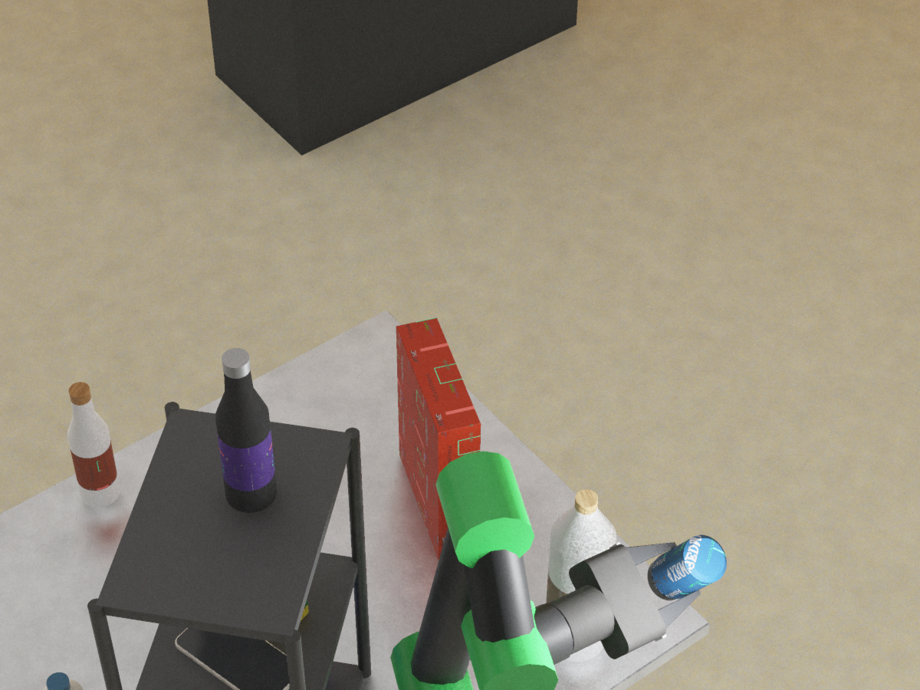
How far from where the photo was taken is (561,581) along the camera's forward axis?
8.404ft

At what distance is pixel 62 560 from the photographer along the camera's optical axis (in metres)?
2.799

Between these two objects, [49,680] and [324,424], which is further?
[324,424]

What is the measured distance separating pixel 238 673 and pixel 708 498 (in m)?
1.658

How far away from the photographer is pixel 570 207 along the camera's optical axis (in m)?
4.400

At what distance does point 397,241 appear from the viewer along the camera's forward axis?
14.162 ft

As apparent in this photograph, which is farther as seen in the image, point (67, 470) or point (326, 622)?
point (67, 470)

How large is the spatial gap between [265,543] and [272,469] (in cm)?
8.4

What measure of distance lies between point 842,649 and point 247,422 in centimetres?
180.4

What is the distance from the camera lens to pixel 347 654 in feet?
8.820

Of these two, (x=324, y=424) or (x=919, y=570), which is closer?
(x=324, y=424)

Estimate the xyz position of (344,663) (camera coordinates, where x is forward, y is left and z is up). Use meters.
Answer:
(2.658, 0.161, -0.445)

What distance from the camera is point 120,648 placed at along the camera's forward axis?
2.692 meters

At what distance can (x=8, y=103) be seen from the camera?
4647mm

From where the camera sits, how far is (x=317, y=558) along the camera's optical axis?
7.141 ft

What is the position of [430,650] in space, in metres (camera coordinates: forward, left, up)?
(2.402, 0.037, -0.385)

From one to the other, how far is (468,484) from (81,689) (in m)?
0.672

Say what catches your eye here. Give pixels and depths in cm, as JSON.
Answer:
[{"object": "bottle", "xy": [91, 450], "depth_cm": 277.3}, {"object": "jar", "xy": [687, 568], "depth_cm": 238.8}]
